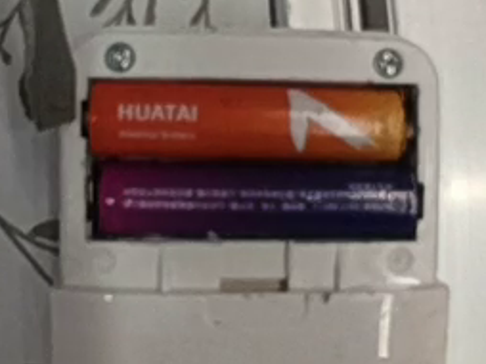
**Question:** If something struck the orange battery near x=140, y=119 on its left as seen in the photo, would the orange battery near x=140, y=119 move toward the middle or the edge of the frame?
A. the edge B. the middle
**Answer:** B. the middle

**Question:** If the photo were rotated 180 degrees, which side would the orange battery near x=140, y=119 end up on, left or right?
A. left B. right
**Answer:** B. right

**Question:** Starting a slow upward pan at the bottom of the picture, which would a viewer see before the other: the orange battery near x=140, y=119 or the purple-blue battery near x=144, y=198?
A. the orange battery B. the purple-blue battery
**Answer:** B. the purple-blue battery

